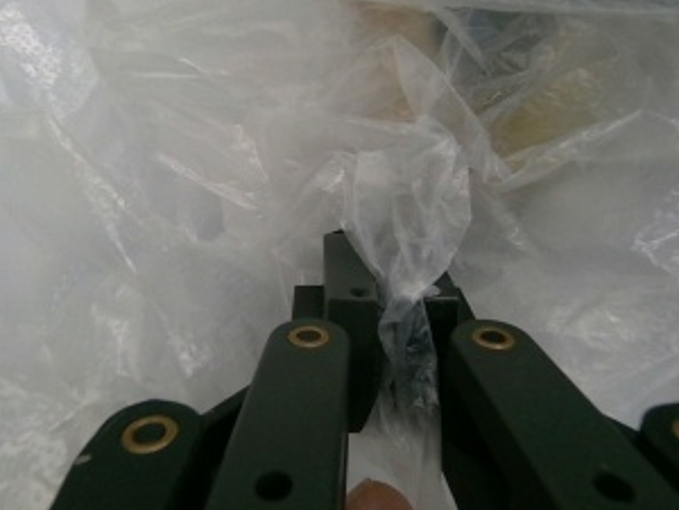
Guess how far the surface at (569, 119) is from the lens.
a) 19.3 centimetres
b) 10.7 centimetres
a
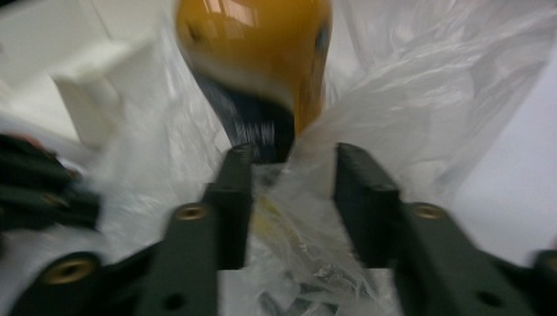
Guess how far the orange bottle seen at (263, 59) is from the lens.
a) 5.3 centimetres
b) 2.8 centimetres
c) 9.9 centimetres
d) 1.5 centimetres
c
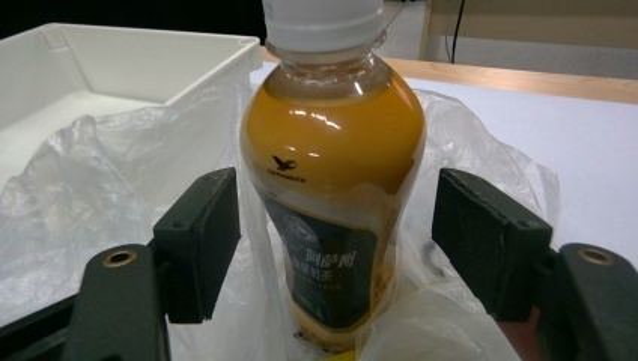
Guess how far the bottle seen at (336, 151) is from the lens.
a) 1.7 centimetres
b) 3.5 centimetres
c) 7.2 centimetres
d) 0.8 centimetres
c
